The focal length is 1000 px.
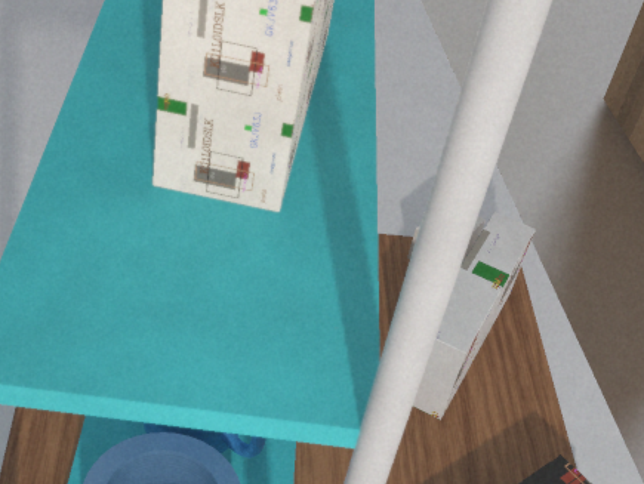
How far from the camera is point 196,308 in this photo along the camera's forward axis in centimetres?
41.1

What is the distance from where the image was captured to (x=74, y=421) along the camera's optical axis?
0.757 m

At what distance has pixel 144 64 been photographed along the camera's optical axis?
0.538 meters

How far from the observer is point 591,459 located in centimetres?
81.0

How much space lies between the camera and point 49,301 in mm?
401

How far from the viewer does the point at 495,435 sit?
81.2 cm

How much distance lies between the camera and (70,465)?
72.8cm

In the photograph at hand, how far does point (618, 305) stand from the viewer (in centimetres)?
231.2

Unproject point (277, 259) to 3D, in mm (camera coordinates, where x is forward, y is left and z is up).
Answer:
(440, 20, -8)

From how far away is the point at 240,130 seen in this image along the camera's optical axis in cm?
43.7
